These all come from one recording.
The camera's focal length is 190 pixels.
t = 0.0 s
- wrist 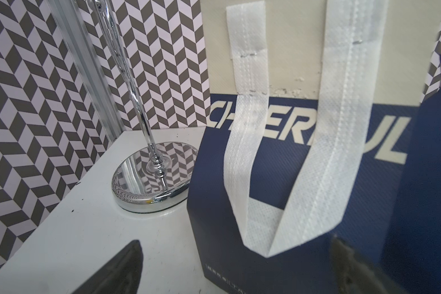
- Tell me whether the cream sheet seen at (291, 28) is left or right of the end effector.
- Right for the cream sheet seen at (291, 28).
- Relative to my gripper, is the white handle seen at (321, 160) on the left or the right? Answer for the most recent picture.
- Confirmed: right.
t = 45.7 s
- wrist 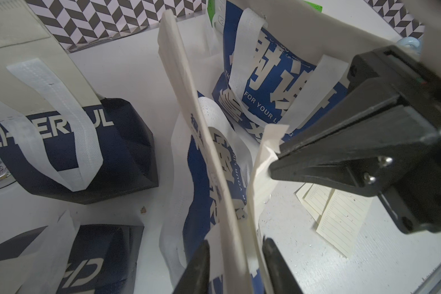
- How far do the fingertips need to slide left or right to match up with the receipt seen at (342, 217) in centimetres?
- That's 20.9 cm right.
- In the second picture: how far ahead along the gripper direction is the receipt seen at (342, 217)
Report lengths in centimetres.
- 18.5 cm in the pointing direction.
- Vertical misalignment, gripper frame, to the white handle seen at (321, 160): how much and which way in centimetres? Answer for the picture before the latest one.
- Roughly 3.0 cm up.
